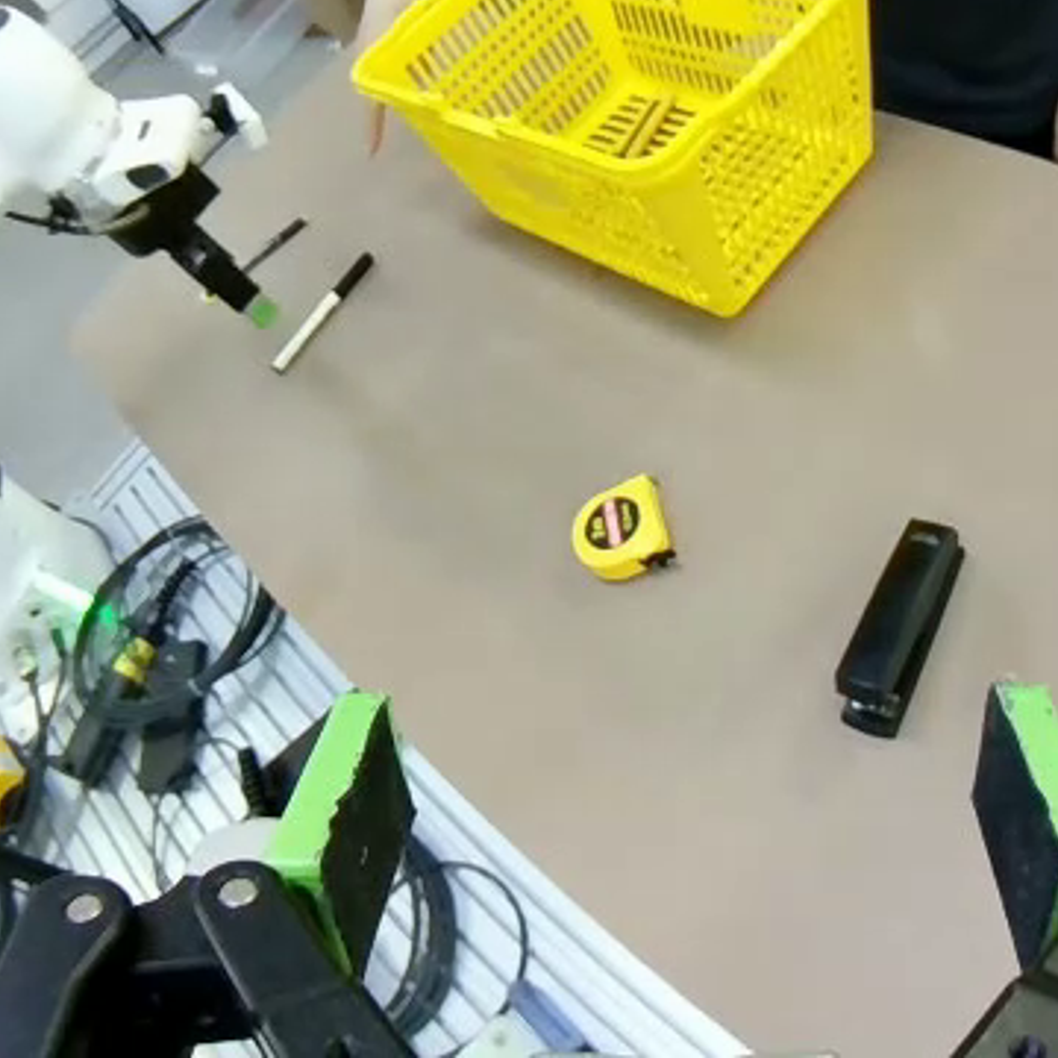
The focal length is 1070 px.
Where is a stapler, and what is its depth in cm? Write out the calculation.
Position in the image: (900, 624)
Endpoints: (856, 730), (938, 525)
Size in the image = √((938 - 856)² + (730 - 525)²) = 221 px
Real size ≈ 12.1 cm
Distance from the camera = focal length × real size / size in the image = 1070 × 12.1 / 221 = 58.6 cm
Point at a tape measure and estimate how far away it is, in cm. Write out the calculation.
Position in the image: (621, 530)
Endpoints: (576, 556), (665, 512)
Size in the image = √((665 - 576)² + (556 - 512)²) = 99 px
Real size ≈ 6.3 cm
Distance from the camera = focal length × real size / size in the image = 1070 × 6.3 / 99 = 68.1 cm
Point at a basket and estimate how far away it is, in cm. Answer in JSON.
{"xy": [633, 89], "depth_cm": 95.2}
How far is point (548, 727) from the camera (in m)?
0.621
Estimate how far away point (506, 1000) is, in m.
0.650
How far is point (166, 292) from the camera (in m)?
1.050
